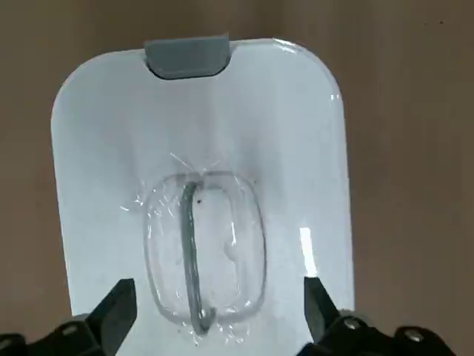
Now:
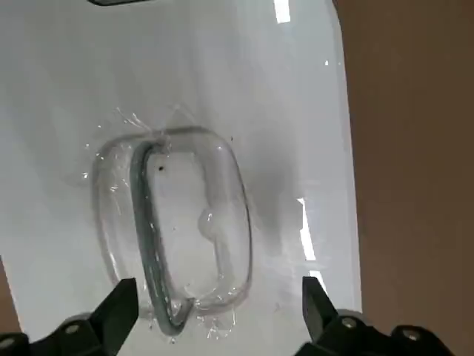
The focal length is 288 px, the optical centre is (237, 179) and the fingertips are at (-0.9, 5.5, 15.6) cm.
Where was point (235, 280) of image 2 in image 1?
[251, 295]
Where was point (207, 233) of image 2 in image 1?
[230, 255]
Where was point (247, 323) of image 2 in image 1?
[259, 333]
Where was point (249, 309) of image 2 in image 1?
[261, 321]
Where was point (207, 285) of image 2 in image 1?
[227, 298]
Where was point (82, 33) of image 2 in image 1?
[148, 99]
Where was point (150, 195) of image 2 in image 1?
[193, 223]
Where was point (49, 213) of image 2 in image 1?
[107, 232]
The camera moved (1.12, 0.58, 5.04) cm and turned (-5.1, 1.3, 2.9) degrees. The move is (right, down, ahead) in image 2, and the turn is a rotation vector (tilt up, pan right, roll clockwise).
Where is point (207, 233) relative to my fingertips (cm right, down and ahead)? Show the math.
Match in image 1: (230, 255)
Lens distortion: small
Corrected for the turn = (230, 255) rotated by (5.1, -1.3, -2.9) degrees = (227, 229)
Shift in x = 227 - 207 = 20 px
Pixels from centre = 227 - 237 = -10 px
Depth = (focal length * move right - pixels from centre * move ahead) / shift = (288 * 1.12 - (-10) * 5.04) / 20 = (322.56 - (-50.4)) / 20 = 372.96 / 20 = 18.6 cm
Right of the camera = (x - centre x) * depth / focal length = (207 - 237) * 18.6 / 288 = -1.9 cm
Down from the camera = (y - centre y) * depth / focal length = (233 - 179) * 18.6 / 288 = 3.5 cm
Offset = (right, down, depth) - fingertips = (-1.9, 3.5, 18.6) - (-0.9, 5.5, 15.6) = (-1.0, -2.0, 3.0) cm
Between the fingers? no
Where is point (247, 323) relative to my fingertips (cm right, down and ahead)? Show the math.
Match in image 1: (259, 333)
Lens distortion: small
Corrected for the turn = (259, 333) rotated by (5.1, -1.3, -2.9) degrees = (258, 300)
Shift in y = 300 - 323 = -23 px
Pixels from centre = 300 - 179 = 121 px
Depth = (focal length * move down - pixels from centre * move ahead) / shift = (288 * 0.58 - 121 * 5.04) / (-23) = (167.04 - 609.84) / (-23) = -442.8 / (-23) = 19.3 cm
Right of the camera ~ 0.7 cm
Down from the camera ~ 9.8 cm
Offset = (right, down, depth) - fingertips = (0.7, 9.8, 19.3) - (-0.9, 5.5, 15.6) = (1.6, 4.3, 3.7) cm
Between the fingers? no
